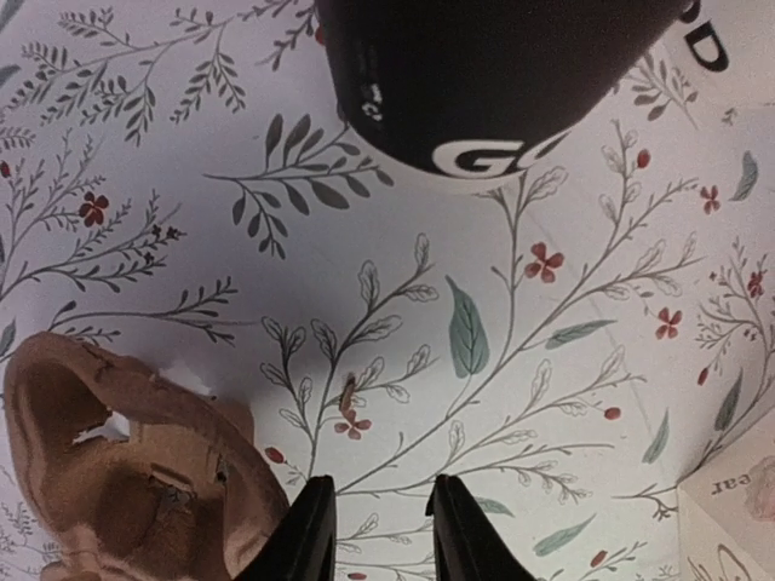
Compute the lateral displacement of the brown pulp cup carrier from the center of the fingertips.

Left: 8cm.

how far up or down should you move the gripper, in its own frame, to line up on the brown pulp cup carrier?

Down: 5cm.

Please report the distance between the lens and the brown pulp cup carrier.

About 14cm.

